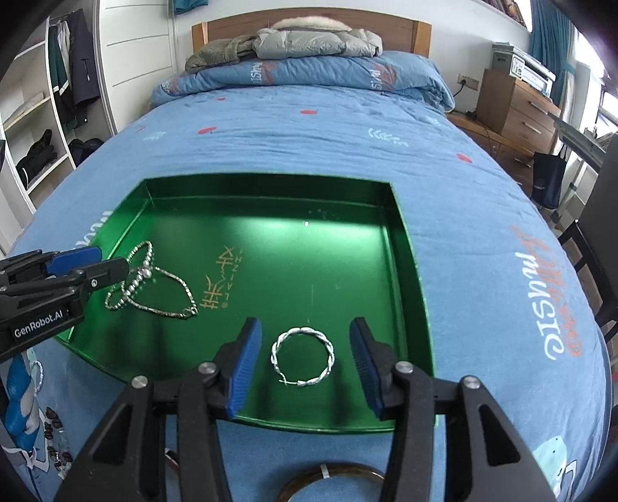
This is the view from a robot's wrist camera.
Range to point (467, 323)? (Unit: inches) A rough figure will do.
6 in or so.
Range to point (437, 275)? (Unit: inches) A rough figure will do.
8 in or so.
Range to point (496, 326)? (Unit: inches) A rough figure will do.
6 in or so.
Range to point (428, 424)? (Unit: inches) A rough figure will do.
2 in or so.
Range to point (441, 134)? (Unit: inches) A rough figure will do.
20 in or so.
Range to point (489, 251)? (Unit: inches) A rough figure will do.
8 in or so.
